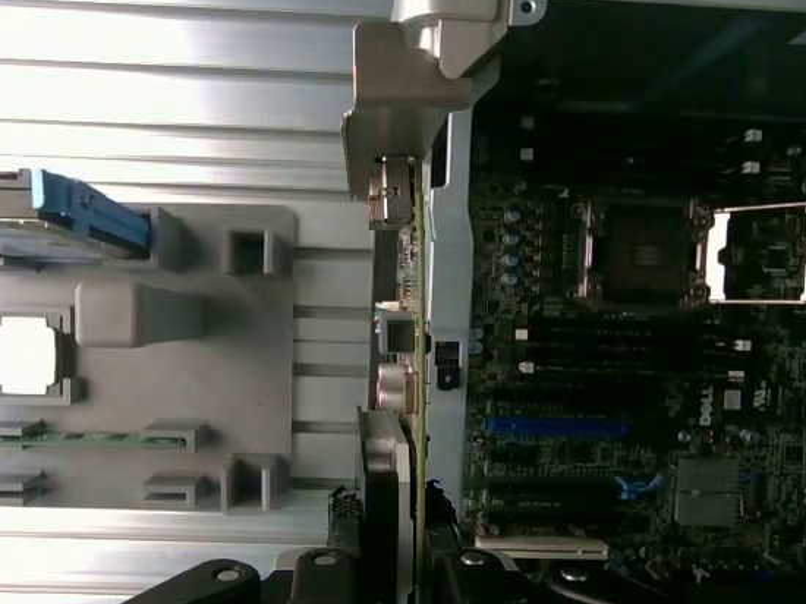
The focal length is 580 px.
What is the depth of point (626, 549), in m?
0.389
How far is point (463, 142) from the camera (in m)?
0.242
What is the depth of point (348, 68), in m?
0.390
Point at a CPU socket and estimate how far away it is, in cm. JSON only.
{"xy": [645, 244], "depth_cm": 37.9}
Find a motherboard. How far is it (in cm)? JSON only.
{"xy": [651, 371], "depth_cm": 38.2}
